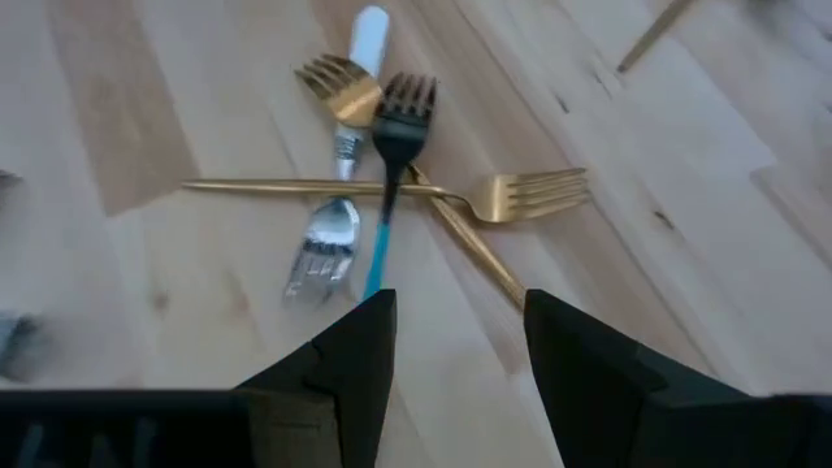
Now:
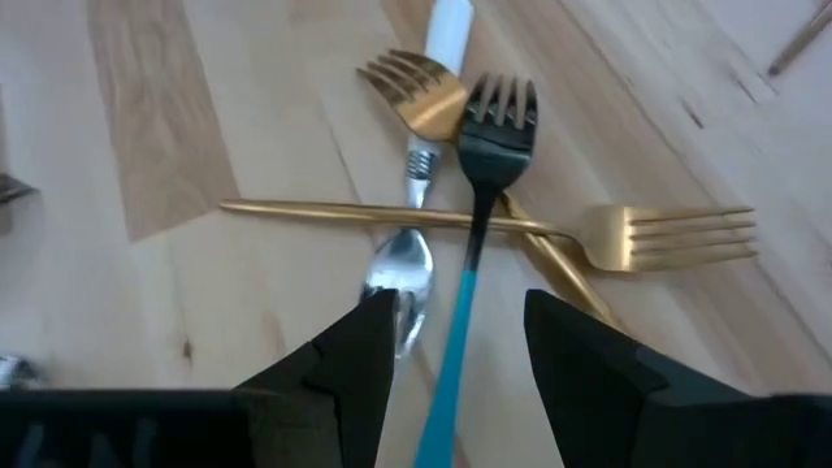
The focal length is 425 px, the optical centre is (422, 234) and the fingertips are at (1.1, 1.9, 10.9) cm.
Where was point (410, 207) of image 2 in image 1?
[339, 180]
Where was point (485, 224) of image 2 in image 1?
[395, 189]
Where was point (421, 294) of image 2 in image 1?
[349, 247]
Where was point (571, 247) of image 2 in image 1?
[462, 206]
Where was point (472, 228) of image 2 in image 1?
[385, 192]
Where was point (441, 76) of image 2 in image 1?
[361, 77]
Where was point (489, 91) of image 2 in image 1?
[399, 88]
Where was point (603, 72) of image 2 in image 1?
[494, 70]
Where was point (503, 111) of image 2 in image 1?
[409, 102]
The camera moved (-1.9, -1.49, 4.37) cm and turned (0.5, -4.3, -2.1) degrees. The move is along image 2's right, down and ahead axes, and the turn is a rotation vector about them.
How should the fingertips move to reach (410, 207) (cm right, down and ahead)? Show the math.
In image 1: (339, 180)
Lens distortion: small
Corrected for the turn = (339, 180) rotated by (-0.5, 4.3, 2.1) degrees = (374, 182)
Shift in x = 374 - 410 = -36 px
Pixels from centre = 374 - 422 = -48 px
Depth = (focal length × move right - pixels from centre × move ahead) / shift = (425 × (-1.9) - (-48) × 4.37) / (-36) = (-807.5 - (-209.76)) / (-36) = -597.74 / (-36) = 16.6 cm
Right of the camera = (x - centre x) × depth / focal length = (410 - 422) × 16.6 / 425 = -0.5 cm
Down from the camera = (y - centre y) × depth / focal length = (207 - 234) × 16.6 / 425 = -1.1 cm
From the fingertips = (right, down, depth) - fingertips = (-0.5, -1.1, 16.6) - (1.1, 1.9, 10.9) = (-1.6, -3.0, 5.7) cm
Between the fingers? no
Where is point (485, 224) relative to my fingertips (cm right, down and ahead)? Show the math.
In image 1: (395, 189)
Lens distortion: small
Corrected for the turn = (395, 189) rotated by (-0.5, 4.3, 2.1) degrees = (429, 192)
Shift in x = 429 - 485 = -56 px
Pixels from centre = 429 - 422 = 7 px
Depth = (focal length × move right - pixels from centre × move ahead) / shift = (425 × (-1.9) - 7 × 4.37) / (-56) = (-807.5 - 30.59) / (-56) = -838.09 / (-56) = 15.0 cm
Right of the camera = (x - centre x) × depth / focal length = (485 - 422) × 15.0 / 425 = 2.2 cm
Down from the camera = (y - centre y) × depth / focal length = (224 - 234) × 15.0 / 425 = -0.4 cm
From the fingertips = (right, down, depth) - fingertips = (2.2, -0.4, 15.0) - (1.1, 1.9, 10.9) = (1.1, -2.3, 4.1) cm
Between the fingers? no
